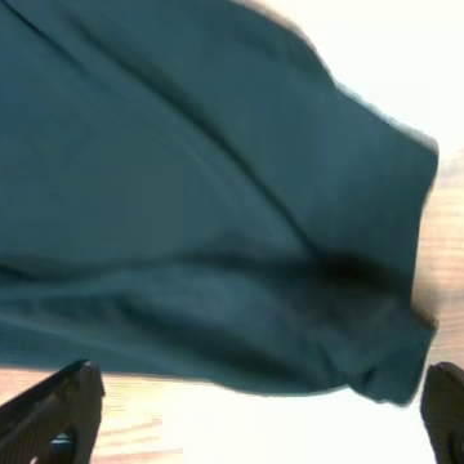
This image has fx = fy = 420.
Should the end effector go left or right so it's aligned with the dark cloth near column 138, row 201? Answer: Going by the photo, left.
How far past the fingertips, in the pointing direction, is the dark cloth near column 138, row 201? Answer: About 0.215 meters, forward only.
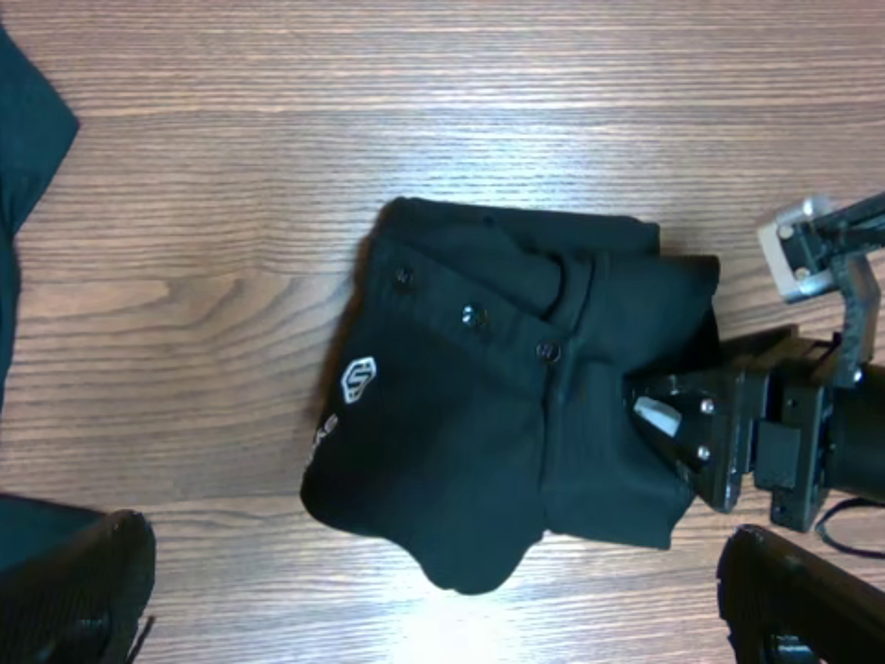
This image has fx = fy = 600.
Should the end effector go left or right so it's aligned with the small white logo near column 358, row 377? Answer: Going by the photo, left.
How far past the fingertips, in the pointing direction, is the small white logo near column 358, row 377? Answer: About 0.186 meters, forward only.
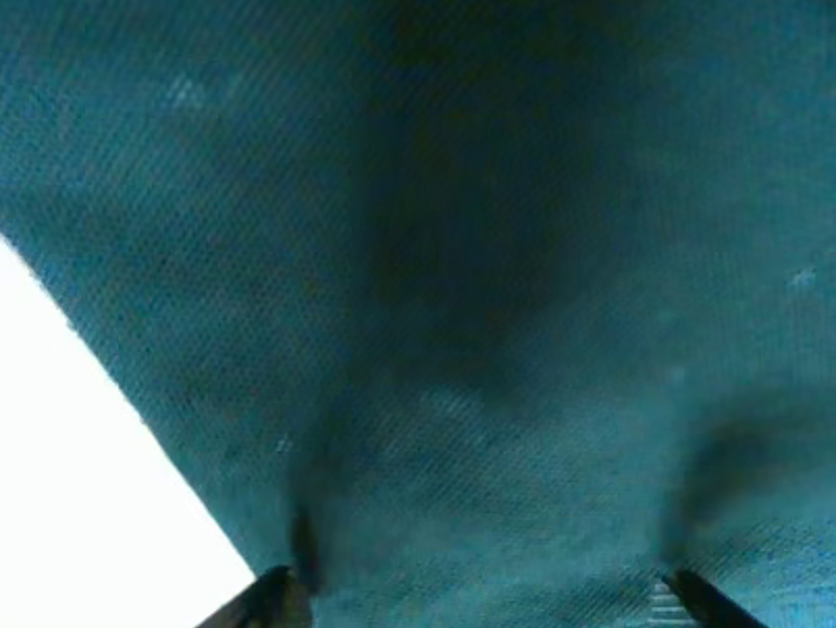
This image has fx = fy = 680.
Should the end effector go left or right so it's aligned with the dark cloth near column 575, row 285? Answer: Going by the photo, right.
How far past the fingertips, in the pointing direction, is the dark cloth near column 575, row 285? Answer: About 0.007 meters, forward only.
